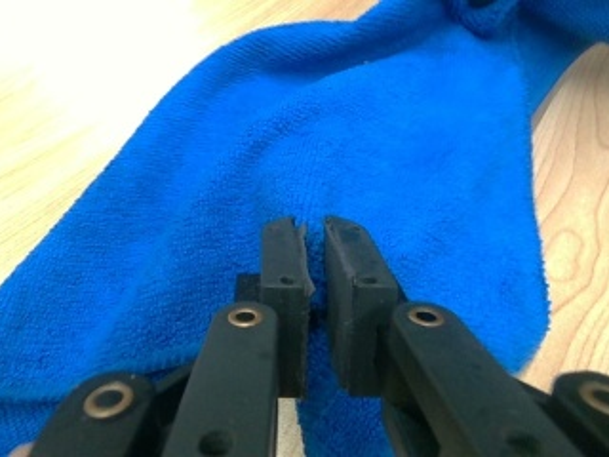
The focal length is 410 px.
Distance from camera to the spot at [541, 84] minus distance to the spot at [31, 431]: what is it? (Unit: inches) Return JSON.
Answer:
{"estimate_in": 4.5}
Distance from camera to the spot at [387, 136] minus distance to the spot at [227, 189]: what is it? (Unit: inches) Return JSON.
Answer:
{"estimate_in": 1.0}
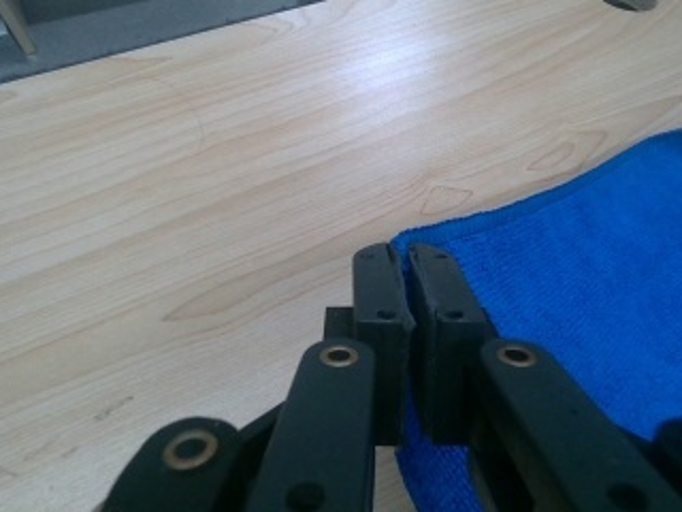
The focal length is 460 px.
Distance from camera to the spot at [506, 184] minus distance to the cloth near [646, 299]: what is it? (Unit: inches) Return JSON.
Answer:
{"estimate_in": 1.4}
